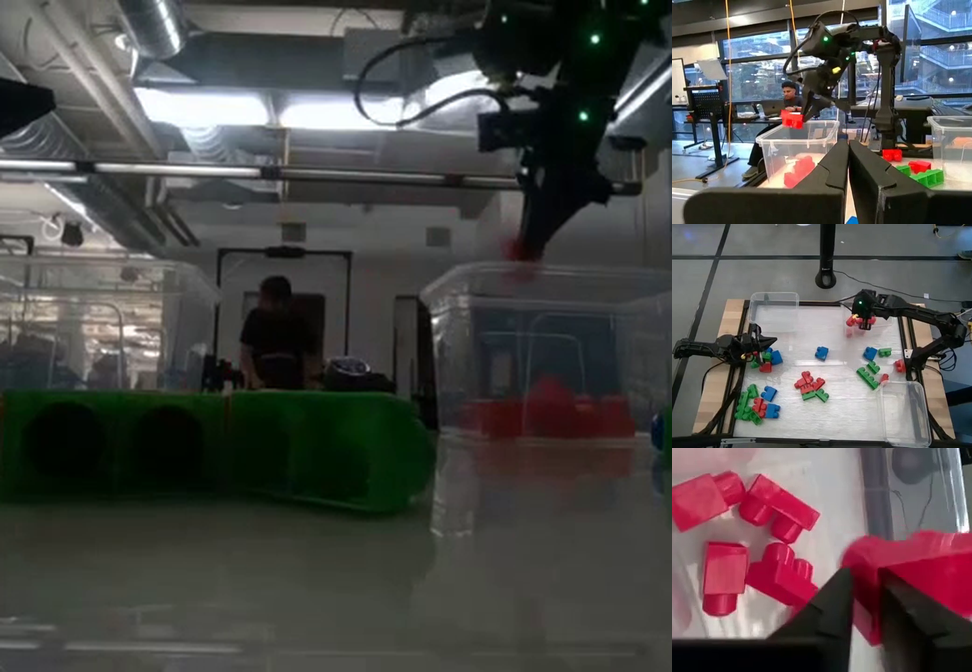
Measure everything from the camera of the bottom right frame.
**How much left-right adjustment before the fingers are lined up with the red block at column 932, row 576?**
right: 2.5cm

